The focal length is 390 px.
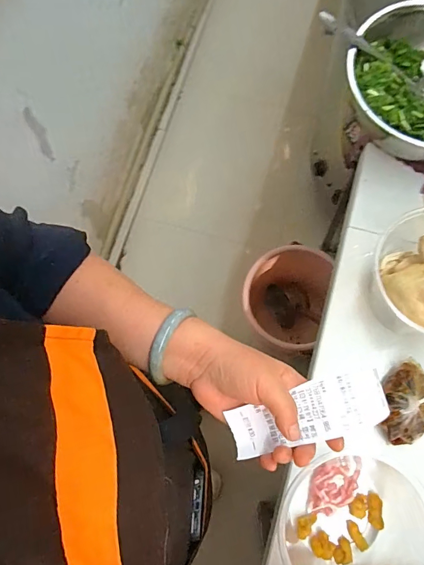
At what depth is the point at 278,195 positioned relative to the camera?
152.2 centimetres

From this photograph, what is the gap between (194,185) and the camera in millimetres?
1668

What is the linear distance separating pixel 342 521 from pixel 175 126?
1.618 meters

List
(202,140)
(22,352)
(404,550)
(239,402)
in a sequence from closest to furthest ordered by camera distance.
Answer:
(22,352)
(239,402)
(404,550)
(202,140)

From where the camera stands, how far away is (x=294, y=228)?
4.732 ft

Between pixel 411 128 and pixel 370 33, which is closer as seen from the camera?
pixel 411 128

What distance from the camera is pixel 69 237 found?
0.373 metres

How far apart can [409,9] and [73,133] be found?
812mm

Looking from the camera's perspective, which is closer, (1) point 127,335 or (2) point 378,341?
(1) point 127,335

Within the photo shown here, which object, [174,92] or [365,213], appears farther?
[174,92]

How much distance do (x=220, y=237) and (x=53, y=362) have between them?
4.464 ft

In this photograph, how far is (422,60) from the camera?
0.681 meters

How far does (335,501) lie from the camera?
0.458 m

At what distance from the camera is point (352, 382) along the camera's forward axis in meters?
0.321

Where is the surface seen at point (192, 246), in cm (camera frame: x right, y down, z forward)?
(-6.8, -13.0, 157.3)

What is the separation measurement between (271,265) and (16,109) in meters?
0.710

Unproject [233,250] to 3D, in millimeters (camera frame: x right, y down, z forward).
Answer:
(92, -112, 1536)

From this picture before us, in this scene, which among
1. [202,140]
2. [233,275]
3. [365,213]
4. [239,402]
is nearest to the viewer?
[239,402]

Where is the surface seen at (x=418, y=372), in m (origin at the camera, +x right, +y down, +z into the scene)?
(0.278, 0.121, 0.488)

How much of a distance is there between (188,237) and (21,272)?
4.181 feet

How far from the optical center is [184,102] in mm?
1771

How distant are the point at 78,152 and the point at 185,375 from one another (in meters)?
0.978

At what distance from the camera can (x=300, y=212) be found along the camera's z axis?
1429 millimetres
